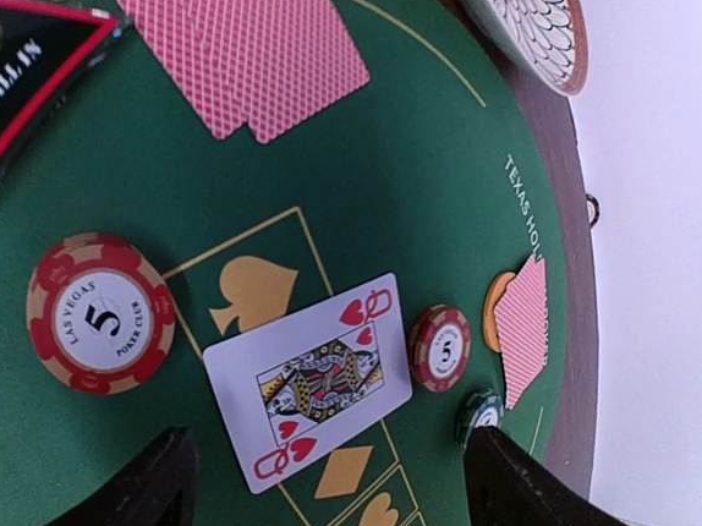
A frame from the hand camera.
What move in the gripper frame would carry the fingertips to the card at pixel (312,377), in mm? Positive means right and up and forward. [-7, -23, +53]
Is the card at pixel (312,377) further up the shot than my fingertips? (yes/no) Yes
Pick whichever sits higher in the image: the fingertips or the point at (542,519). The fingertips
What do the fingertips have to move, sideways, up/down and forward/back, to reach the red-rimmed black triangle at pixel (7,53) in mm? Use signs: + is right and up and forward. [-85, +98, +29]
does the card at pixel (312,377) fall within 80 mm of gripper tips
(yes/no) Yes
